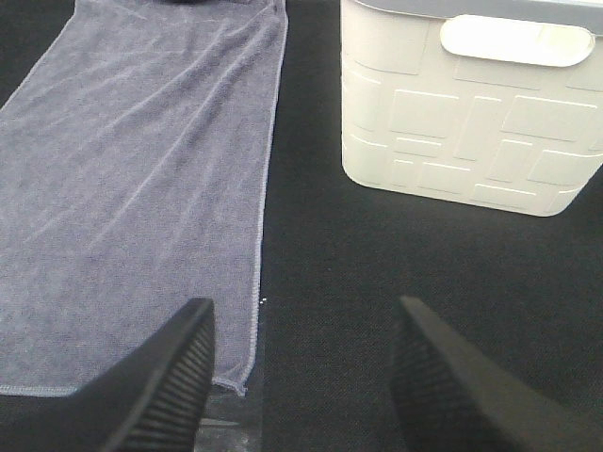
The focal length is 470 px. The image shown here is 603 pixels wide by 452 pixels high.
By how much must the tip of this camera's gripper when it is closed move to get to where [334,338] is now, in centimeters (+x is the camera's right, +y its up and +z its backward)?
(2.5, -7.0, -24.9)

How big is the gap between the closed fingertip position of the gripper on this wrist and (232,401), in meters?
0.25

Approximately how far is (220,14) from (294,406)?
0.54 metres

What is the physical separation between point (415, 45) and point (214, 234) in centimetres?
23.3

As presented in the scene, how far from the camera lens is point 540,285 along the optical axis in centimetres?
39.8

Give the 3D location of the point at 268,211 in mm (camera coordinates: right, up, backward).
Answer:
(-32, -1, -447)

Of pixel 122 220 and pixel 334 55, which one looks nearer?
pixel 122 220

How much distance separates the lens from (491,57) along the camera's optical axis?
312mm

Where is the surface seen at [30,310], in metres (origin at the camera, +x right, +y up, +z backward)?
(-0.218, -0.081, -0.384)

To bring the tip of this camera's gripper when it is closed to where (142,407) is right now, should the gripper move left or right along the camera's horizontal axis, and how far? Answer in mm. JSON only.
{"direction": "left", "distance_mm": 24}

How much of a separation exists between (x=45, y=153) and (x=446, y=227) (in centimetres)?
40.9

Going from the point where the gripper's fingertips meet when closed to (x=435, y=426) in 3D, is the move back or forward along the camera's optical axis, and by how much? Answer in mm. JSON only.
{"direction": "back", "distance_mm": 31}

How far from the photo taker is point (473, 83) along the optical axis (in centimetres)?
33.8

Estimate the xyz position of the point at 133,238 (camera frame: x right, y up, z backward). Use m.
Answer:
(-0.152, -0.026, -0.427)

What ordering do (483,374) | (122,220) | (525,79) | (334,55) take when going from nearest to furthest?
(483,374), (525,79), (122,220), (334,55)

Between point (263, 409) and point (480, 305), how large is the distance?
0.625 ft

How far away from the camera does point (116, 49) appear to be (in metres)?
0.61

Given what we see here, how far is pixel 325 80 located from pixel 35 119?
0.33 meters

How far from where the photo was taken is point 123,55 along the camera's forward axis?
60.0 centimetres

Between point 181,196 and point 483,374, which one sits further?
point 181,196

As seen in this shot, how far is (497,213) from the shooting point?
44.5cm

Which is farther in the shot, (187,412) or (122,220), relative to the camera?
(122,220)

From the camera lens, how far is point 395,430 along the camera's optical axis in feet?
1.08

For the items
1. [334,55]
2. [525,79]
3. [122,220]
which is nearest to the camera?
[525,79]

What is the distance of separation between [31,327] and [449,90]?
36.9 centimetres

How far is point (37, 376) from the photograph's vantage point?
35.1 centimetres

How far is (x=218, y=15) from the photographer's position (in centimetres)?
65.9
